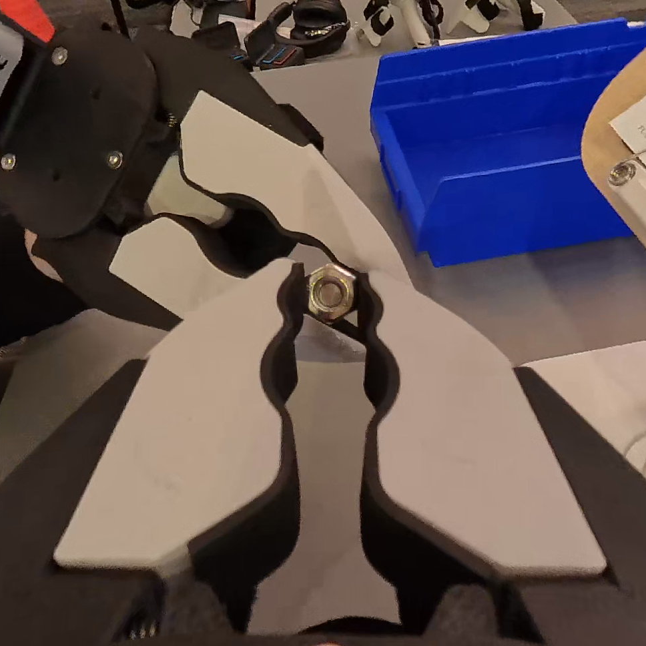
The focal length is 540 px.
Query: i need the depth for pixel column 413, row 608
Result: The depth is 29.4 centimeters.
Query: Please report the distance between the lens and the blue bin at column 505, row 142.
Result: It's about 57.4 centimeters away.
Query: distance from the white sheet at column 608, row 385 to the blue bin at column 505, row 142?
Result: Approximately 31.3 centimeters.
